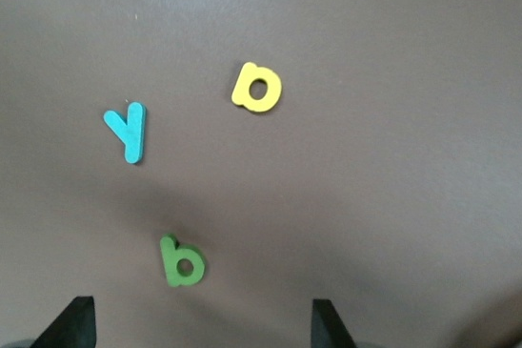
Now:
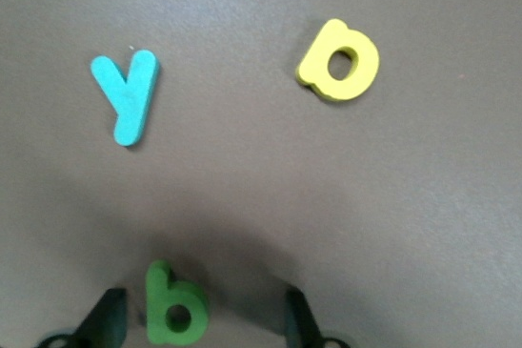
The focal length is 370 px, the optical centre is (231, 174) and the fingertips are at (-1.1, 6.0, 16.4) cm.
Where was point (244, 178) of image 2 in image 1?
[212, 171]
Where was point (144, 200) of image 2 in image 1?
[150, 196]
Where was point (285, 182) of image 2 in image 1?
[239, 169]
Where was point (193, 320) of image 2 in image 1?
[195, 267]
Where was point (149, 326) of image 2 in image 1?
[167, 275]
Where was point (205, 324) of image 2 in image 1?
[203, 268]
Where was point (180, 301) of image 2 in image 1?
[184, 256]
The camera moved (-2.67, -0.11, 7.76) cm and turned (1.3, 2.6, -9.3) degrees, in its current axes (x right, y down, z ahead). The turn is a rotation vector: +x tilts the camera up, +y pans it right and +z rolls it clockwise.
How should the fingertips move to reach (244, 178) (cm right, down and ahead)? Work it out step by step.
Same point in image 1: (212, 171)
Lens distortion: small
Corrected for the turn = (212, 171) rotated by (-1.3, -2.6, 9.3) degrees = (195, 175)
Shift in x = 195 - 244 = -49 px
Pixels from centre = 195 - 231 = -36 px
Depth = (focal length * move right - pixels from centre * move ahead) / shift = (370 * (-2.67) - (-36) * 7.76) / (-49) = (-987.9 - (-279.36)) / (-49) = -708.54 / (-49) = 14.5 cm
Right of the camera = (x - centre x) * depth / focal length = (244 - 231) * 14.5 / 370 = 0.5 cm
Down from the camera = (y - centre y) * depth / focal length = (178 - 174) * 14.5 / 370 = 0.2 cm
From the fingertips = (right, down, depth) - fingertips = (0.5, 0.2, 14.5) - (-1.1, 6.0, 16.4) = (1.6, -5.8, -1.9) cm
Between the fingers? no
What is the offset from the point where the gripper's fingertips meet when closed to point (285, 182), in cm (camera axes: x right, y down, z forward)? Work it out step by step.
Same point in image 1: (239, 169)
Lens distortion: small
Corrected for the turn = (239, 169) rotated by (-1.3, -2.6, 9.3) degrees = (222, 177)
Shift in x = 222 - 285 = -63 px
Pixels from centre = 222 - 231 = -9 px
Depth = (focal length * move right - pixels from centre * move ahead) / shift = (370 * (-2.67) - (-9) * 7.76) / (-63) = (-987.9 - (-69.84)) / (-63) = -918.06 / (-63) = 14.6 cm
Right of the camera = (x - centre x) * depth / focal length = (285 - 231) * 14.6 / 370 = 2.1 cm
Down from the camera = (y - centre y) * depth / focal length = (182 - 174) * 14.6 / 370 = 0.3 cm
From the fingertips = (right, down, depth) - fingertips = (2.1, 0.3, 14.6) - (-1.1, 6.0, 16.4) = (3.2, -5.7, -1.8) cm
Between the fingers? no
